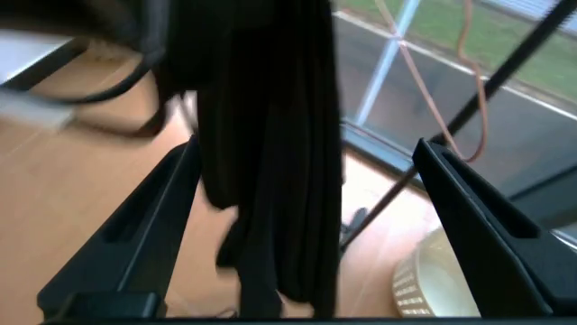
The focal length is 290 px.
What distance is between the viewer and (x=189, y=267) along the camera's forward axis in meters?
1.06

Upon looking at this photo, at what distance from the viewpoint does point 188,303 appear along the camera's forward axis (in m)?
1.02

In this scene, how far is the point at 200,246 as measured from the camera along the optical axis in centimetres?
108.7

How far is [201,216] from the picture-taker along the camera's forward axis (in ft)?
3.74

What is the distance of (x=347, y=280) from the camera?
1009mm

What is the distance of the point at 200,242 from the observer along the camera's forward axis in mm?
1094

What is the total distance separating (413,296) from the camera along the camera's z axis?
91.7 cm
